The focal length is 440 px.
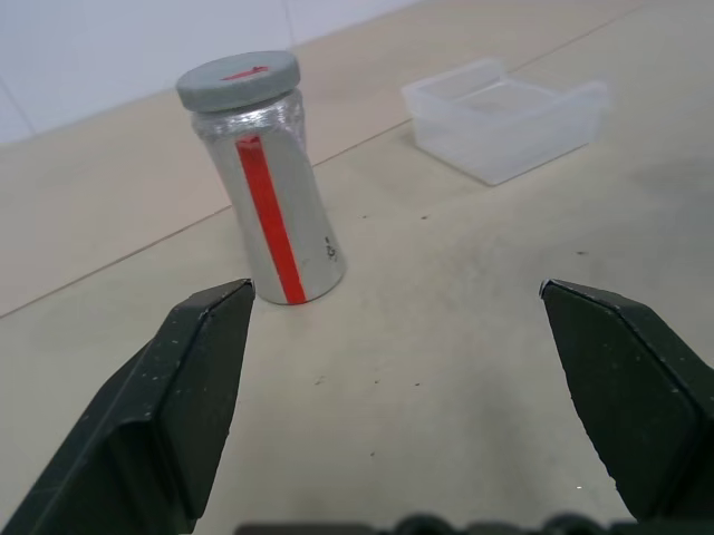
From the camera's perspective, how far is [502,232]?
0.760 feet

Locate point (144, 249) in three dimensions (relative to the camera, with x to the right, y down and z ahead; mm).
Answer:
(-133, -13, 273)

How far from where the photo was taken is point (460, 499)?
12.8cm

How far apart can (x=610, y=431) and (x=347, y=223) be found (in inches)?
7.84

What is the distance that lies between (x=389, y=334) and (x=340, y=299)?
35 mm

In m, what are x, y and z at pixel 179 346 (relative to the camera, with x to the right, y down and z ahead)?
(-0.027, 0.012, 0.067)

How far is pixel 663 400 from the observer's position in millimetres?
65

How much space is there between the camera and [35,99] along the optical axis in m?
0.531

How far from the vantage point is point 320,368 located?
0.178 metres

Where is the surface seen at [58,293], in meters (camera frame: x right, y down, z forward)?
(-0.173, 0.014, 0.251)

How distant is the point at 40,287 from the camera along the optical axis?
10.18 inches

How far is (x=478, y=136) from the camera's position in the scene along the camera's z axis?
0.887 ft

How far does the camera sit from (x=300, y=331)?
0.198 meters

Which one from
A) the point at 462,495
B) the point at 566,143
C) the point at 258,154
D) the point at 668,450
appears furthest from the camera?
the point at 566,143

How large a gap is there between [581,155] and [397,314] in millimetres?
179

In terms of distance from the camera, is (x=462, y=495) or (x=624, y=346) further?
(x=462, y=495)

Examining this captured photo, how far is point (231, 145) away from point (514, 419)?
5.71 inches

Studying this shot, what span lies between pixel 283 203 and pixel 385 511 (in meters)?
0.124

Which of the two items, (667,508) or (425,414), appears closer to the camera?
(667,508)

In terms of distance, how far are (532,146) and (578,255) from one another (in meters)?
0.103

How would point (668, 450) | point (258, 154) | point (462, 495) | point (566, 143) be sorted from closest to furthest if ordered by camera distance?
point (668, 450) → point (462, 495) → point (258, 154) → point (566, 143)

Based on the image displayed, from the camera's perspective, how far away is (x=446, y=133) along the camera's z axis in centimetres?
29.0
